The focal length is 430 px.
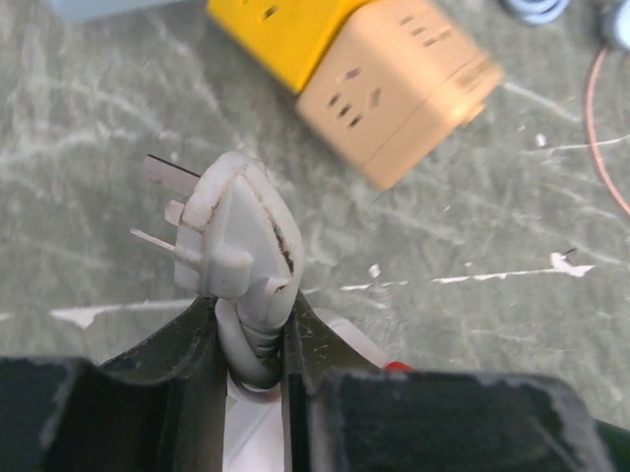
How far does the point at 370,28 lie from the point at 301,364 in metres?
0.130

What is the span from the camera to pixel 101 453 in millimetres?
41

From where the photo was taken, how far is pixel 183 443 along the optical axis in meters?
0.062

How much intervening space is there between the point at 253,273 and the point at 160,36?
19.3 cm

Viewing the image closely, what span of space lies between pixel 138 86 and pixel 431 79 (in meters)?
0.154

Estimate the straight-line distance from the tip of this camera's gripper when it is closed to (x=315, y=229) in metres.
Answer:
0.101

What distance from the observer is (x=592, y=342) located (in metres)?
0.290

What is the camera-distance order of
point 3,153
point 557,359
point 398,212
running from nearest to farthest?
point 3,153
point 398,212
point 557,359

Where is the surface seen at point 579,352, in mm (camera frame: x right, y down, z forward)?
(169, 75, 287)

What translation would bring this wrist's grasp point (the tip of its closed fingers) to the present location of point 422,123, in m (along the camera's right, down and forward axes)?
(0.059, -0.060, 0.015)

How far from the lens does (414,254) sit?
260 mm

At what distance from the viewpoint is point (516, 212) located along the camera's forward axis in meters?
0.280

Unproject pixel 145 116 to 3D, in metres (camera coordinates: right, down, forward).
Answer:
(-0.092, -0.065, 0.223)

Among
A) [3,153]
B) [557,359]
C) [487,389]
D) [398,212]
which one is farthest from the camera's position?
[557,359]

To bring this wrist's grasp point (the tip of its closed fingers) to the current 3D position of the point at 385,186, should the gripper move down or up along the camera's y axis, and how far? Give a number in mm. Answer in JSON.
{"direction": "up", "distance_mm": 40}

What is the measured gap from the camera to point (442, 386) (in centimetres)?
3.4

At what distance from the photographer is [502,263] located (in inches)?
10.84

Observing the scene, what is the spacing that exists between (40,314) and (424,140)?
0.200 metres

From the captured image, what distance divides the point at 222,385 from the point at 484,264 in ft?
0.694

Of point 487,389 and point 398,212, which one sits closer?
point 487,389

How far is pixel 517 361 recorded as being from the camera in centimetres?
27.5

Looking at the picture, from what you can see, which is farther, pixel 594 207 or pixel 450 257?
pixel 594 207

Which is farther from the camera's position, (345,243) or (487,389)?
(345,243)

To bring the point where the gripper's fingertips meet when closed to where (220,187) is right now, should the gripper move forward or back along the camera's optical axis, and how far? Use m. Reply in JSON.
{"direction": "back", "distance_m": 0.064}

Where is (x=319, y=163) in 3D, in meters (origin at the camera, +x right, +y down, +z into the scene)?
(0.002, -0.042, 0.247)

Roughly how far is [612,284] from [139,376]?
32.1 cm

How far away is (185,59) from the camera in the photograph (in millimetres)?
230
